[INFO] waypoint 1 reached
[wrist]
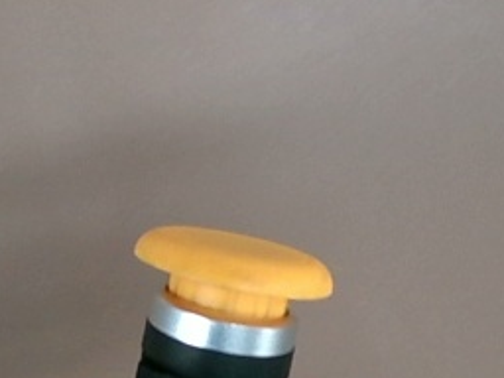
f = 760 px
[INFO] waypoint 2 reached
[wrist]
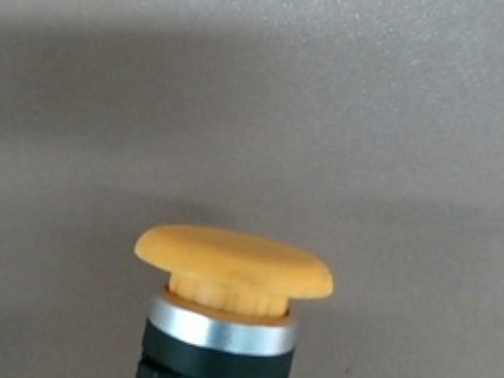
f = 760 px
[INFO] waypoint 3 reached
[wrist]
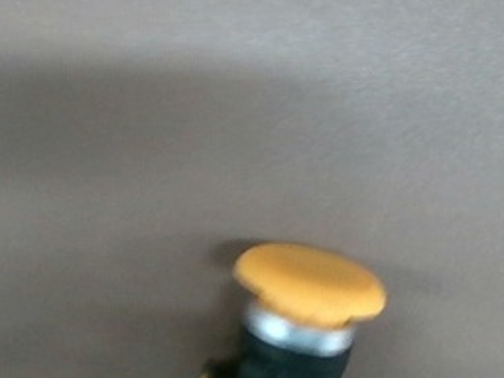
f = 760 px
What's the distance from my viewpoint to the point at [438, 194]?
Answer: Roughly 21.8 cm
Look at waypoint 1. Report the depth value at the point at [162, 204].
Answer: Roughly 46.7 cm
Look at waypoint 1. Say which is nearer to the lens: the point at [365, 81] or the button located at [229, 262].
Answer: The button located at [229, 262]
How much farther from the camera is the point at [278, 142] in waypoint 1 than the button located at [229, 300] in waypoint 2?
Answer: 31.8 cm
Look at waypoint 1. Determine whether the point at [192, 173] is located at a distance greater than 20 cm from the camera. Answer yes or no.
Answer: Yes
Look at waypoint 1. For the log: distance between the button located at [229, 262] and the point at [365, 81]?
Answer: Roughly 33.2 cm
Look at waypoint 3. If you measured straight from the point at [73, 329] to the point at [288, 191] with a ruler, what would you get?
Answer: Roughly 7.3 cm
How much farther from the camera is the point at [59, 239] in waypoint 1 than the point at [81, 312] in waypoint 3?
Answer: 25.0 cm
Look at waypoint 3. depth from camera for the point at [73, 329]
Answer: Roughly 21.9 cm
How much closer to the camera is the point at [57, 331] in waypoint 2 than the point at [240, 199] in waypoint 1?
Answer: 25.0 cm
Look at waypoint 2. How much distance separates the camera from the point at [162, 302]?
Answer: Roughly 14.5 cm
